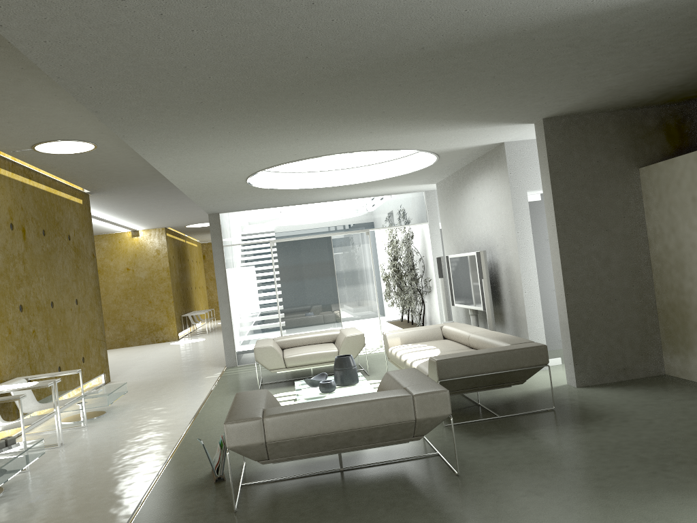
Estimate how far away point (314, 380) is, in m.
6.579
